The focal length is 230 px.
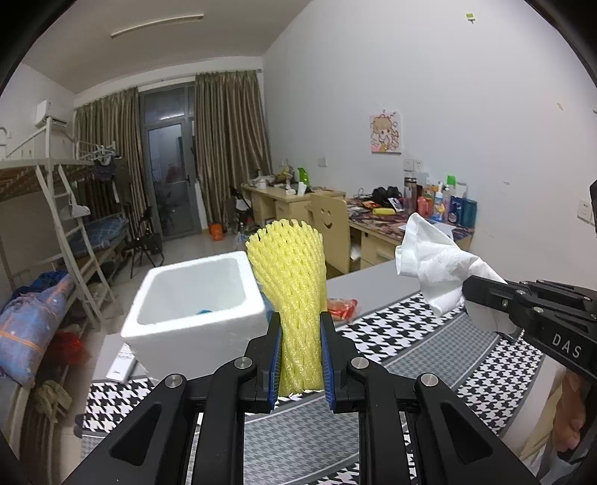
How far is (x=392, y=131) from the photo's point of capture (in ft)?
4.350

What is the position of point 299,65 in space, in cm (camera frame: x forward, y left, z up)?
(202.3, 0.6, 232.5)

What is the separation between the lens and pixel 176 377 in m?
0.067

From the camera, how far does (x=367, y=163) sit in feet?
5.470

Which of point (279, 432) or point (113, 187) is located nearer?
point (279, 432)

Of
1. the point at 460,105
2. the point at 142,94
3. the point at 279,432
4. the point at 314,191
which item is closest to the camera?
the point at 279,432

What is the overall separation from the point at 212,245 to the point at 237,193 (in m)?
0.820

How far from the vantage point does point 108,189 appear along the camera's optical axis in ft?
8.245

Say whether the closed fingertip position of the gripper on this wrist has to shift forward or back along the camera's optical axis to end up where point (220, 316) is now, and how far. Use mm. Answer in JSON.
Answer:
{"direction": "forward", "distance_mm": 95}

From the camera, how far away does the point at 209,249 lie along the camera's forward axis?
2.988 metres

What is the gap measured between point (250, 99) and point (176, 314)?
3.928m

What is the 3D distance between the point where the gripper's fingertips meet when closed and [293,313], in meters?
0.022

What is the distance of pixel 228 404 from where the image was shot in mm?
58

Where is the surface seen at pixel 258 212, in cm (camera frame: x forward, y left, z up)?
(279.7, 52.2, 59.7)

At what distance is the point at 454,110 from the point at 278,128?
8.889 ft

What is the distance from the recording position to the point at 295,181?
9.493ft

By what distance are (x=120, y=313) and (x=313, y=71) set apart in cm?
313.6

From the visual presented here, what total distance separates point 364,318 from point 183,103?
412.2cm

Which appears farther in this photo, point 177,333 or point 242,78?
point 242,78

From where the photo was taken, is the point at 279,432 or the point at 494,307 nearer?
the point at 494,307

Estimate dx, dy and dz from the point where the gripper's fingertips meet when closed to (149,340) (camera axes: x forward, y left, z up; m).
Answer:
(0.068, 0.162, -0.052)

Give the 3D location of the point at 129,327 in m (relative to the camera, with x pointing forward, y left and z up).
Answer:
(0.201, 0.195, -0.077)

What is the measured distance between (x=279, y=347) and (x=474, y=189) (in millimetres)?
1335

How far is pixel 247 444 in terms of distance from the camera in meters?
0.221

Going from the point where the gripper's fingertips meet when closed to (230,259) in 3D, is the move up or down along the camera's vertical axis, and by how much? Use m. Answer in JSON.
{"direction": "up", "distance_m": 0.036}

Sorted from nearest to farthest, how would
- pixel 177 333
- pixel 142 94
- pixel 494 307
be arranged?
pixel 494 307 → pixel 177 333 → pixel 142 94

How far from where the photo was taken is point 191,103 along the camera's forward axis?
2.821m
